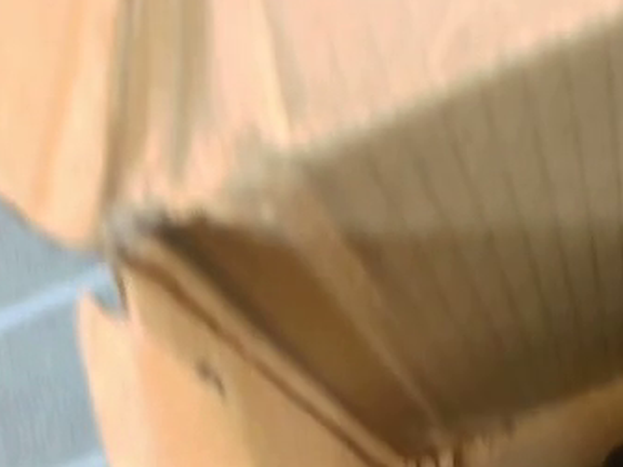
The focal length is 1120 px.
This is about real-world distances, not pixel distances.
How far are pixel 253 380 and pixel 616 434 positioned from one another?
0.339ft

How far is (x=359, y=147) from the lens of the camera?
115mm

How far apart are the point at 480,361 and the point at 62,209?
0.084 metres

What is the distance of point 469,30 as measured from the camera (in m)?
0.114

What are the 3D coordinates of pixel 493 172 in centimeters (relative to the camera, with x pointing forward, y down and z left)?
(12.6, -0.7, -2.0)

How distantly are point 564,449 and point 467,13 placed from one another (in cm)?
12.6

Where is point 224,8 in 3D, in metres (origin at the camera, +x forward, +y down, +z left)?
(0.124, -0.024, 0.009)

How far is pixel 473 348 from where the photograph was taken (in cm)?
17.3

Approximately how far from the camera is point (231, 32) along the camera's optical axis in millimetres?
122

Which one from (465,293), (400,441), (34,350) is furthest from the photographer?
(34,350)

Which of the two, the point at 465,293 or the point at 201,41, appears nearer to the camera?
the point at 201,41

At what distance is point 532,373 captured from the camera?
19.5 centimetres

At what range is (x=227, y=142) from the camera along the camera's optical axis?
0.384 ft

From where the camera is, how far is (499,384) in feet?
0.635

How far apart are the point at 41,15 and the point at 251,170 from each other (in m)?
0.031

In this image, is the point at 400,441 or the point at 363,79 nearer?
the point at 363,79

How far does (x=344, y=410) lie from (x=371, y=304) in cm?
3.8

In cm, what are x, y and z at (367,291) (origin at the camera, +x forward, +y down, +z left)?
(14.2, 0.7, -0.7)

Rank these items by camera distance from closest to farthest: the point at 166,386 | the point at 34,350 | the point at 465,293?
the point at 166,386 → the point at 465,293 → the point at 34,350

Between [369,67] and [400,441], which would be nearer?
[369,67]

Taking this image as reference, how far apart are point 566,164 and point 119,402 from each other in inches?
2.25

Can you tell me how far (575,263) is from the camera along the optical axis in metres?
0.156

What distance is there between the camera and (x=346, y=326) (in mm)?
150
